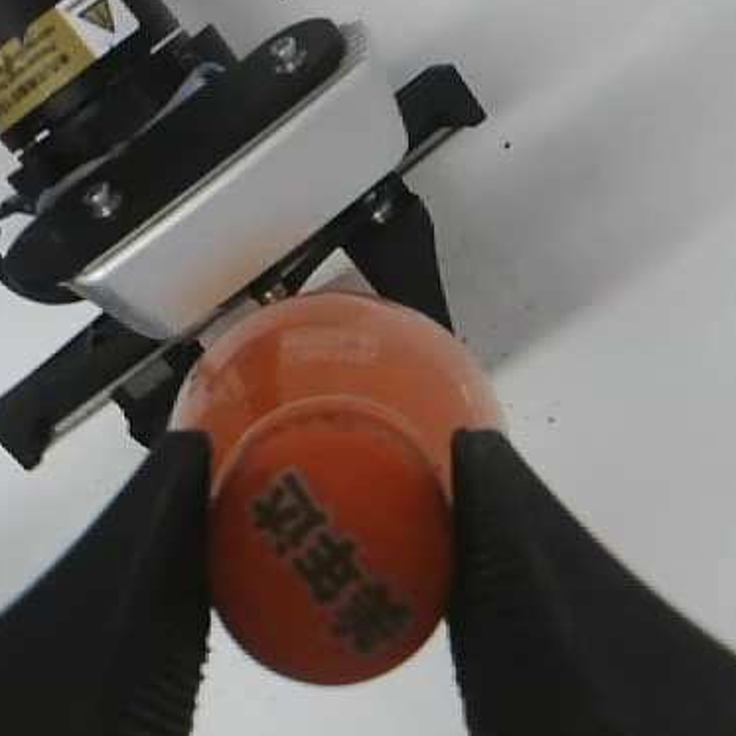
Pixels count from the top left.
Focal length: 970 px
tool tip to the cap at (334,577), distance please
1.7 cm
